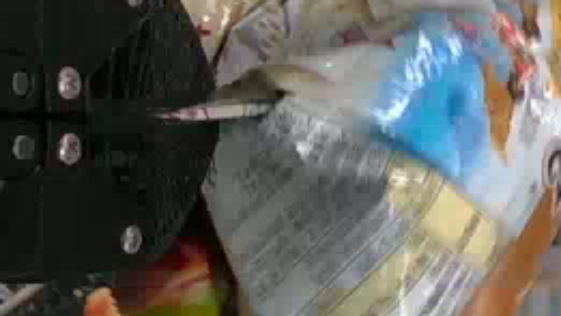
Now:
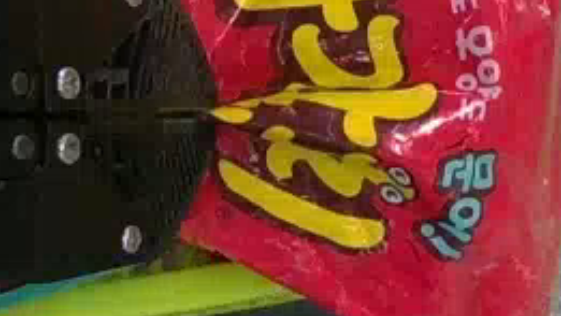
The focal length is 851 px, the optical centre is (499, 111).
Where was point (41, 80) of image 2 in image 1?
on the gripper
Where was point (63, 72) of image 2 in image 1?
on the gripper
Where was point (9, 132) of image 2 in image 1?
on the gripper
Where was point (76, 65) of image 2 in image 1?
on the gripper
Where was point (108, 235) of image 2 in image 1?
on the gripper
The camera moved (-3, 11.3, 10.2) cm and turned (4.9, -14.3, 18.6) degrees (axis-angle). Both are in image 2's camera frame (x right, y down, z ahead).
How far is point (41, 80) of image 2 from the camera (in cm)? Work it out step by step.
In image 1: it moves with the camera, so can't triangulate
Depth by eye: about 12.4 cm
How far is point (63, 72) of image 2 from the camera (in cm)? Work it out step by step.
In image 1: it moves with the camera, so can't triangulate
Depth by eye: about 12.8 cm
